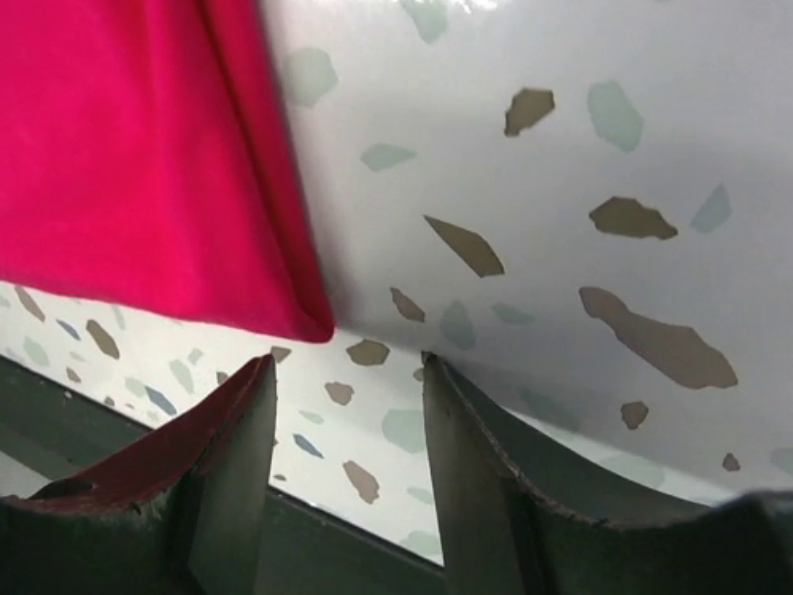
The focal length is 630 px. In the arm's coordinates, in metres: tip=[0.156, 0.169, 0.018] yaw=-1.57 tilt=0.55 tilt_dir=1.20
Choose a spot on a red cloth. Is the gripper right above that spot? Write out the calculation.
Red cloth: pixel (58, 115)
Spot straight below the gripper: (368, 338)
Gap right in the picture ~ -0.078 m
Gap up in the picture ~ 0.047 m
Picture right, in the arm's axes = (cos(yaw), sin(yaw)) = (cos(-1.57), sin(-1.57)) = (0.001, -1.000)
Picture up, in the arm's axes = (-sin(yaw), cos(yaw)) = (1.000, 0.001)
Move = gap right * picture right + gap up * picture up = -0.078 * (0.001, -1.000) + 0.047 * (1.000, 0.001) = (0.047, 0.078) m
New position = tip + move = (0.156, 0.169) + (0.047, 0.078) = (0.203, 0.247) m
Length of the move = sqrt(0.047**2 + 0.078**2) = 0.091 m
Lined up (within 0.02 m)? 0.091 >= 0.02, so no
